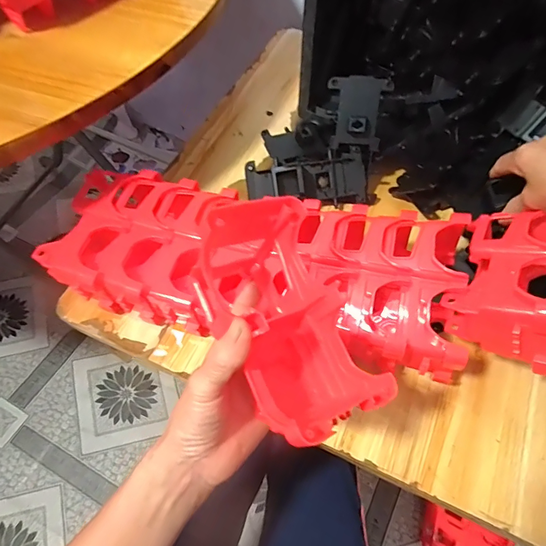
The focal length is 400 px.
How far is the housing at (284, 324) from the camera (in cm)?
28.9
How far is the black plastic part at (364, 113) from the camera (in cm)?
48.4
